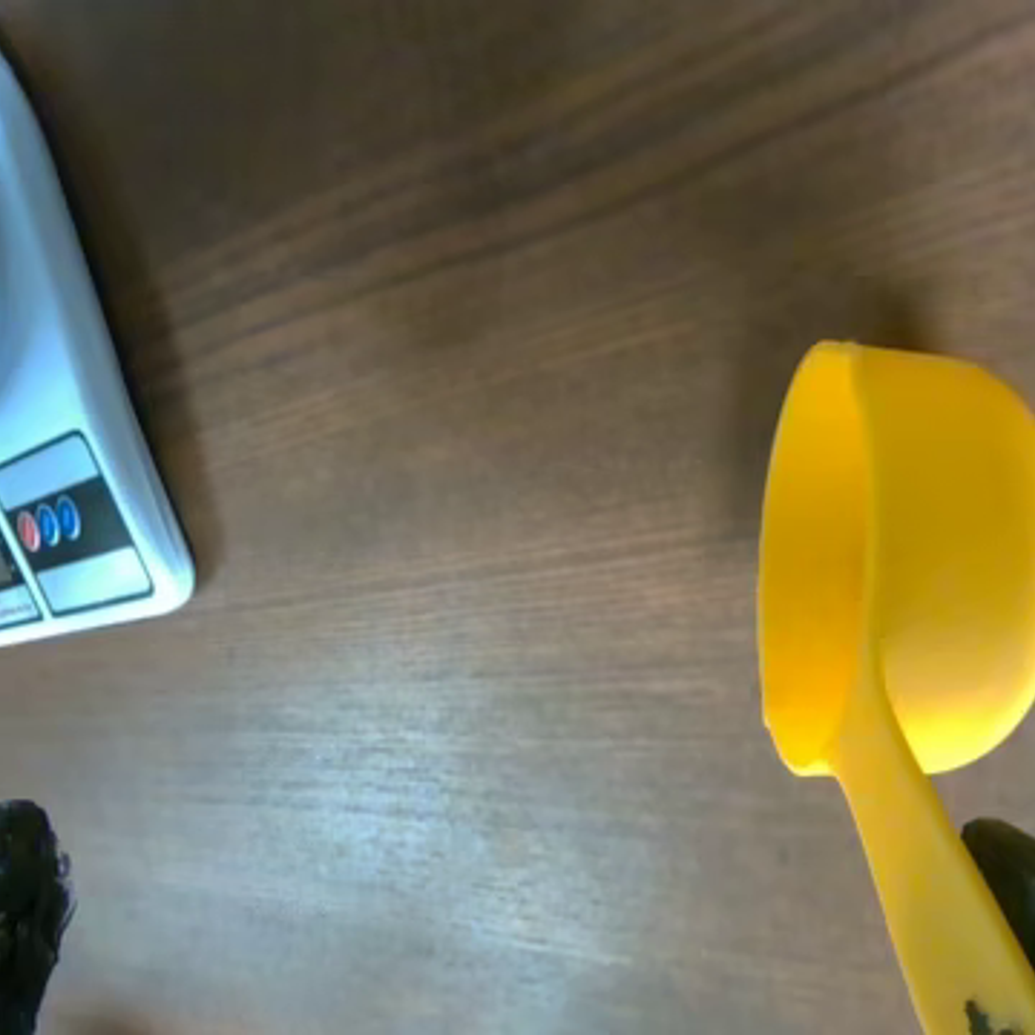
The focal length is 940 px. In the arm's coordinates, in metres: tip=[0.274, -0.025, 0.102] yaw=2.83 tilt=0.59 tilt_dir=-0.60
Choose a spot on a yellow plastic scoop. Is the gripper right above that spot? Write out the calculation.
Yellow plastic scoop: pixel (915, 504)
Where the gripper would land: (780, 605)
Offset right in the picture ≈ 0.026 m
Offset up in the picture ≈ 0.028 m
Picture right, in the arm's axes = (cos(yaw), sin(yaw)) = (cos(2.83), sin(2.83)) = (-0.952, 0.307)
Picture up, in the arm's axes = (-sin(yaw), cos(yaw)) = (-0.307, -0.952)
Move = offset right · picture right + offset up · picture up = 0.026 · (-0.952, 0.307) + 0.028 · (-0.307, -0.952) = (-0.033, -0.019) m
Goal = tip + move = (0.274, -0.025) + (-0.033, -0.019) = (0.241, -0.044) m
Length of the move = √((-0.033)² + (-0.019)²) = 0.038 m
Lined up (within 0.02 m)? 0.038 ≥ 0.02, so no
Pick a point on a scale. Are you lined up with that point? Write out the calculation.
Scale: pixel (35, 507)
Where the gripper would land: (780, 605)
Offset right in the picture ≈ -0.252 m
Offset up in the picture ≈ -0.021 m, after correcting for the viewing angle (in raw pixels, the point is above the landing spot)
Picture right, in the arm's axes = (cos(yaw), sin(yaw)) = (cos(2.83), sin(2.83)) = (-0.952, 0.307)
Picture up, in the arm's axes = (-sin(yaw), cos(yaw)) = (-0.307, -0.952)
Move = offset right · picture right + offset up · picture up = -0.252 · (-0.952, 0.307) + (-0.021) · (-0.307, -0.952) = (0.246, -0.057) m
Goal = tip + move = (0.274, -0.025) + (0.246, -0.057) = (0.520, -0.082) m
Length of the move = √(0.246² + (-0.057)²) = 0.253 m
Lined up (within 0.02 m)? 0.253 ≥ 0.02, so no
